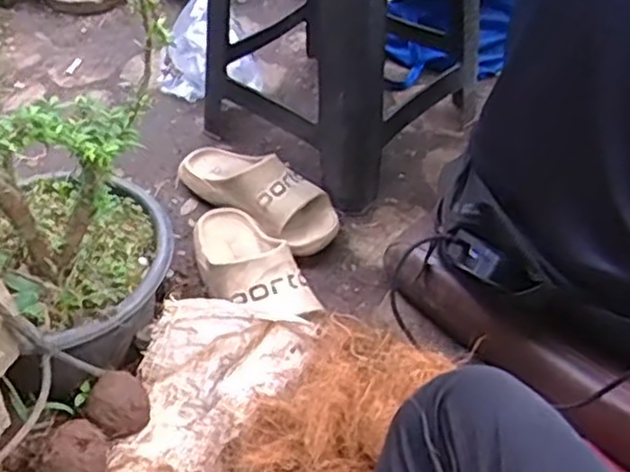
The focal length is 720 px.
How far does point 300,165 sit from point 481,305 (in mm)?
431

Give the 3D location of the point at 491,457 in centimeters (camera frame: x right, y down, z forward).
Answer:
(12.7, 16.1, 55.3)

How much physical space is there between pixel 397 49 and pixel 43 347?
889 millimetres

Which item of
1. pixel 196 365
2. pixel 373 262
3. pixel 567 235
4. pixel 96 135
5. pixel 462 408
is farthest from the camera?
pixel 373 262

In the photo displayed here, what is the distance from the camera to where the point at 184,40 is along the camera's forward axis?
1.305 m

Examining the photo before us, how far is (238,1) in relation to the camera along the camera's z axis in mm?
1583

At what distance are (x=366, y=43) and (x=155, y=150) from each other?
0.419 metres

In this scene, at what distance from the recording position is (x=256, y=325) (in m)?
0.799

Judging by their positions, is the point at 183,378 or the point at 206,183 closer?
the point at 183,378

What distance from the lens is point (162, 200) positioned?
1108mm

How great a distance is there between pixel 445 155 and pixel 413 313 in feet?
1.123

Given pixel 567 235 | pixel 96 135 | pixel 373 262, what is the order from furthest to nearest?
pixel 373 262
pixel 567 235
pixel 96 135

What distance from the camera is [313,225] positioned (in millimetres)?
1022

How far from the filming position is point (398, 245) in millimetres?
917

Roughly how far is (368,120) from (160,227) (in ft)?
1.142

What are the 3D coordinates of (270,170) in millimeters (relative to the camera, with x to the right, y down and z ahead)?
(-66, -95, 1027)

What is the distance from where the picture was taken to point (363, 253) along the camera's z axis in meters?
1.032

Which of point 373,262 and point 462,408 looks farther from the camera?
point 373,262

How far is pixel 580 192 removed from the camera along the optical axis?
694mm

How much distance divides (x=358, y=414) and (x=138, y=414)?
0.766 feet

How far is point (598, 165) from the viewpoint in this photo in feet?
2.225

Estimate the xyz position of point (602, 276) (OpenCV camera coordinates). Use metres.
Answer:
(0.266, 0.036, 0.706)
